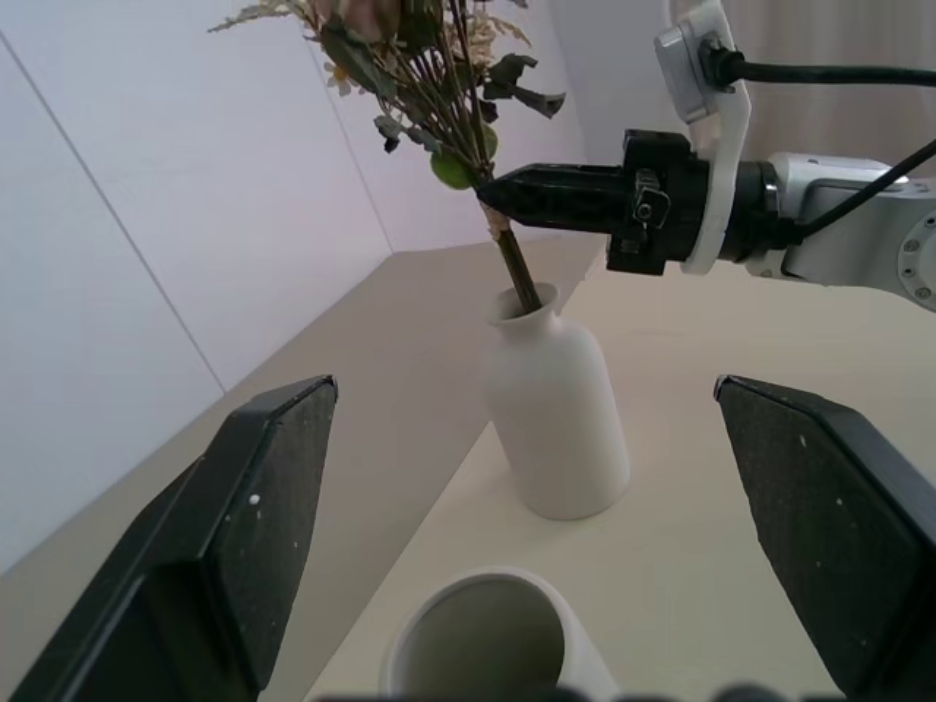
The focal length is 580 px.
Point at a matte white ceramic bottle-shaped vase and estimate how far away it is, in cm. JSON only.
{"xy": [544, 372], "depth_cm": 32.4}
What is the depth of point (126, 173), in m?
0.62
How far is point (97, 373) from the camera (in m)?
0.59
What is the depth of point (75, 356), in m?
0.57
